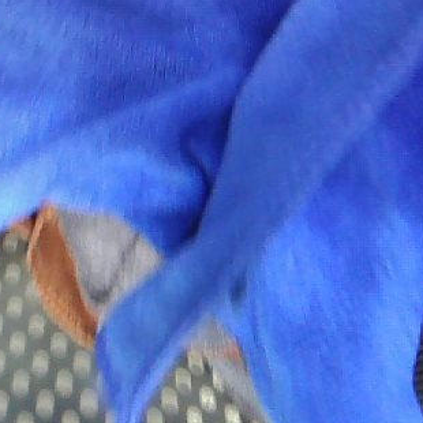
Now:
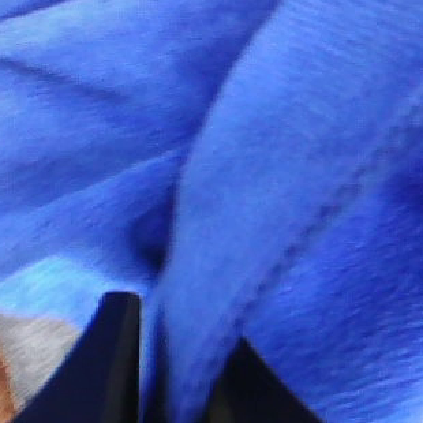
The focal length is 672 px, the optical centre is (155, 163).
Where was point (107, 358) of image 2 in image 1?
on the gripper
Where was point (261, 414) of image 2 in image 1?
on the gripper
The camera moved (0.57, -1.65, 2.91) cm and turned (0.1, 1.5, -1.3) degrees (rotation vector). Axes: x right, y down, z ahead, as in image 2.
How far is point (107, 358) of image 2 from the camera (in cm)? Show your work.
Match in image 1: it moves with the camera, so can't triangulate
Depth by eye ≈ 9.2 cm
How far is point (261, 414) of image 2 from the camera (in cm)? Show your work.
Match in image 1: it moves with the camera, so can't triangulate
Depth by eye ≈ 7.9 cm
